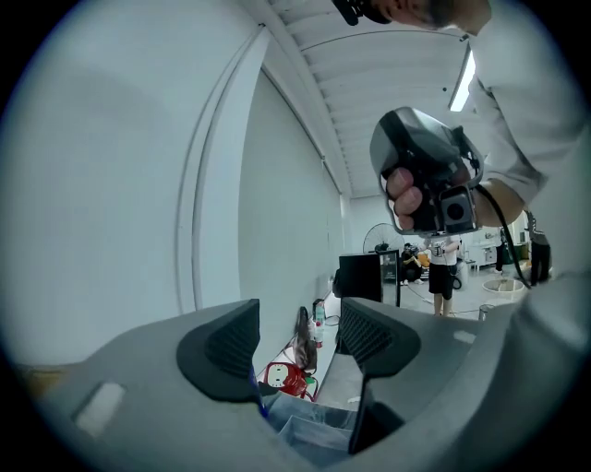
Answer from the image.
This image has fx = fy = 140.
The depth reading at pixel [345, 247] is 11 ft.
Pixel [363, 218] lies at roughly 13 ft from the camera.
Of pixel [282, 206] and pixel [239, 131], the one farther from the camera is pixel [282, 206].
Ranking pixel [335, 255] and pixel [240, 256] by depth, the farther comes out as pixel [335, 255].
